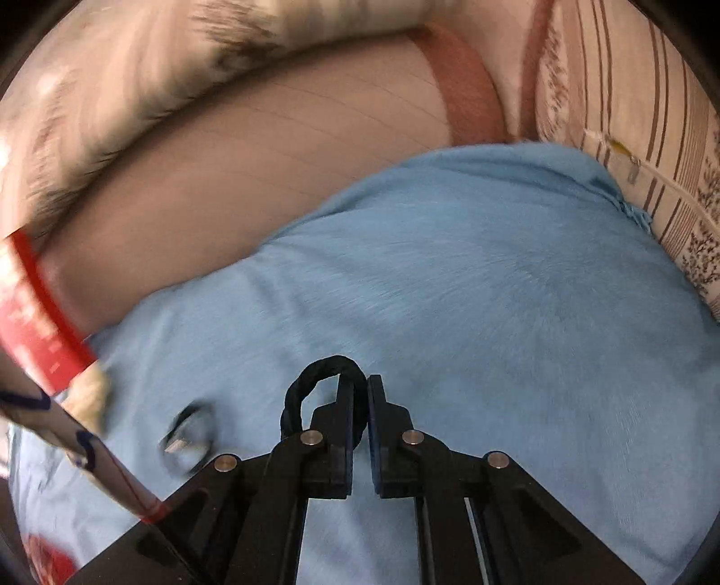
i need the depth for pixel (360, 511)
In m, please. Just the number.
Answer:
0.114
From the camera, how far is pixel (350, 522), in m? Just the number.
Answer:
0.111
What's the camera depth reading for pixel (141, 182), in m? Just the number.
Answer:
0.193
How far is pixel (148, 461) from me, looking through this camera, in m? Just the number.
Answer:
0.152
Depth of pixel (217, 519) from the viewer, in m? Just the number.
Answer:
0.045
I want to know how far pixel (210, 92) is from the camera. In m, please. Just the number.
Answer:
0.161
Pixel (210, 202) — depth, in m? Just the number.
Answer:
0.230
